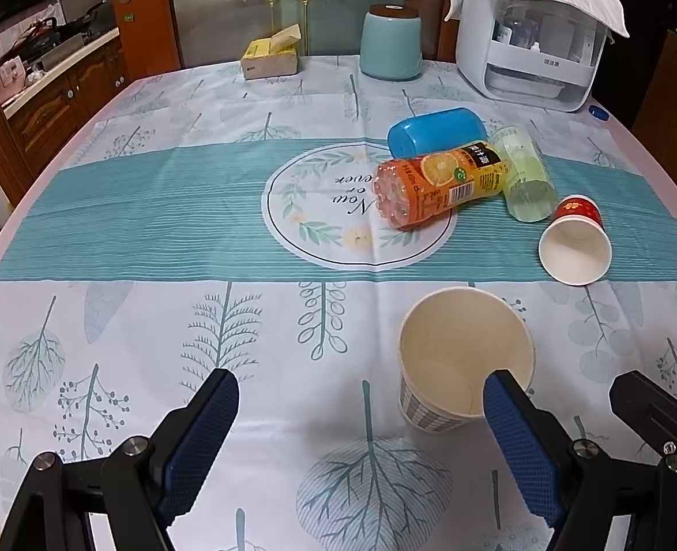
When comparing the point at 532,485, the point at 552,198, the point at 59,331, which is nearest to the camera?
the point at 532,485

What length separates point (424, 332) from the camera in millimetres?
197

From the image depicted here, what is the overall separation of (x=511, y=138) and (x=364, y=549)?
400 mm

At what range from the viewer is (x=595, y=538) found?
0.04 m

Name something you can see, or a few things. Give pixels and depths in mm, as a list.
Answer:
- pale green cup (526, 177): 300 mm
- checked paper cup (460, 362): 220 mm
- blue canister (392, 41): 500 mm
- white appliance (531, 44): 439 mm
- blue cup (437, 130): 350 mm
- yellow box (270, 53): 547 mm

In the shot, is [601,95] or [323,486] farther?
[601,95]

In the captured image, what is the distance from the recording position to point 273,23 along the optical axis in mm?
634

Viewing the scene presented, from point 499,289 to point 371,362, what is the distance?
0.13 metres

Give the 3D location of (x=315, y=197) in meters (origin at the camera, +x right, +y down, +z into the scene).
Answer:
(-0.024, -0.079, 0.357)

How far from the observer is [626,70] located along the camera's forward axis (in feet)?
4.18

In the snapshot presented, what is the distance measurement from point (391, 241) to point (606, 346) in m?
0.23

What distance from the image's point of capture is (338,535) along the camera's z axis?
17.6 centimetres

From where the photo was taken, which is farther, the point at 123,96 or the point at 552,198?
the point at 123,96

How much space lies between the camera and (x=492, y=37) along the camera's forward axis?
43.5cm

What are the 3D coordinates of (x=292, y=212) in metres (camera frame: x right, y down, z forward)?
(-0.046, -0.062, 0.347)

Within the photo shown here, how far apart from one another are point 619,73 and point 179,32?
7.176 ft

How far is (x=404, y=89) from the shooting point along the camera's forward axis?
53.9 cm

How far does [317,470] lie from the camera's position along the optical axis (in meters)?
0.20
